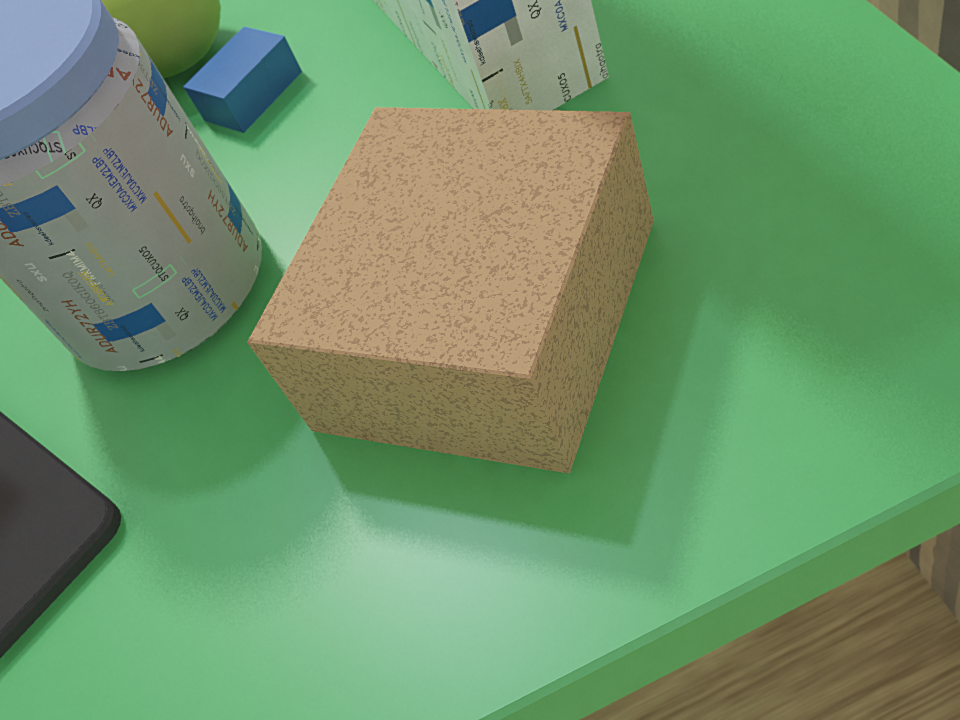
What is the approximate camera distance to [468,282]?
328 millimetres

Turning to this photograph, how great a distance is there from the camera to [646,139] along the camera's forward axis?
422 mm

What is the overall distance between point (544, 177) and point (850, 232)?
0.355 feet

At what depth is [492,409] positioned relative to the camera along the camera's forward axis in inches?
12.71

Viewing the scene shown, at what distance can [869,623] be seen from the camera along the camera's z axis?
1.104 metres

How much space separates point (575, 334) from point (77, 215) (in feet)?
0.551

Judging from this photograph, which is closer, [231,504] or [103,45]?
[103,45]

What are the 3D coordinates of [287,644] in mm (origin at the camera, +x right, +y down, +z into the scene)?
(-59, 87, 333)

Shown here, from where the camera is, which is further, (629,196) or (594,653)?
(629,196)

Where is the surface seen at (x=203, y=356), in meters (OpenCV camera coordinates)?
(-0.107, -0.001, 0.418)

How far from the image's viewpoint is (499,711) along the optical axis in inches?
11.90

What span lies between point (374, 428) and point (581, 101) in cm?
17.3

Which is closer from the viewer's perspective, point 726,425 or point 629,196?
point 726,425

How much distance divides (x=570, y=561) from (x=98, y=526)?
6.47 inches

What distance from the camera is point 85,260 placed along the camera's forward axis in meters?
0.369

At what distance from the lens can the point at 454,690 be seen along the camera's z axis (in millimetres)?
309

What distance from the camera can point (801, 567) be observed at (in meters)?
0.306
